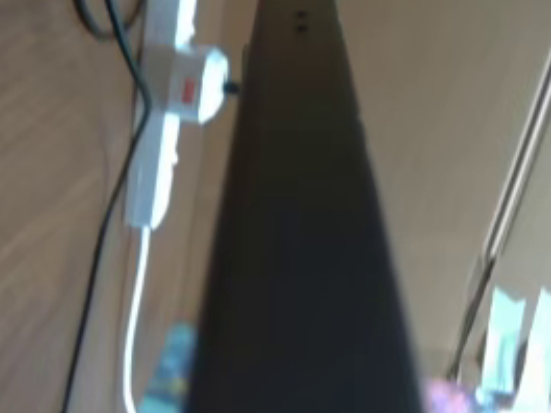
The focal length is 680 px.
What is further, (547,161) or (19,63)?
(547,161)

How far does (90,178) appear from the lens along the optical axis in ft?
1.41

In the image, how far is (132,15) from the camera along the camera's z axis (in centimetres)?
43.9

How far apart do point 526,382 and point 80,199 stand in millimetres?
879

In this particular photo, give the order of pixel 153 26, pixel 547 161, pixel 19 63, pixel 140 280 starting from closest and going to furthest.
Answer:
pixel 19 63
pixel 153 26
pixel 140 280
pixel 547 161

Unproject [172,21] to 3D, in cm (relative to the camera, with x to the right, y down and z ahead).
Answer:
(-7.2, -13.0, 47.5)

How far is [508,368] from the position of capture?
3.482 feet

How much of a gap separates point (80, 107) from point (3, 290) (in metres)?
0.11

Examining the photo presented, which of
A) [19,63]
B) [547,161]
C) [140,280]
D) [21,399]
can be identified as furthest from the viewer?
[547,161]

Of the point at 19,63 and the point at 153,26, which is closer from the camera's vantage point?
the point at 19,63

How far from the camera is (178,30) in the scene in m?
0.48

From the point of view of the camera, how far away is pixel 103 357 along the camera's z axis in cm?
57.3

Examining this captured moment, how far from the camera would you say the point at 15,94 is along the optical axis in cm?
29.3

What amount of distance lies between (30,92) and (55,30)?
34 mm

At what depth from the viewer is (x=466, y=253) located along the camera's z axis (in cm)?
98.9

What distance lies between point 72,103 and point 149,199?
18.2 centimetres

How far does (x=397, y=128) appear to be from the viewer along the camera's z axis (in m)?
0.92

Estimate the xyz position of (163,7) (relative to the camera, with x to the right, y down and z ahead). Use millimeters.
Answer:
(-78, -139, 471)

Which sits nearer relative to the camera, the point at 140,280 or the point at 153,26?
the point at 153,26

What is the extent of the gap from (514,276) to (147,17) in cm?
72.6

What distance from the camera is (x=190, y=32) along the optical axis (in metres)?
0.51

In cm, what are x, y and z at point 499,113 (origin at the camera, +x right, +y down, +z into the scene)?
(30.3, -12.6, 90.3)

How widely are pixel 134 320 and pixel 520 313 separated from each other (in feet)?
2.06
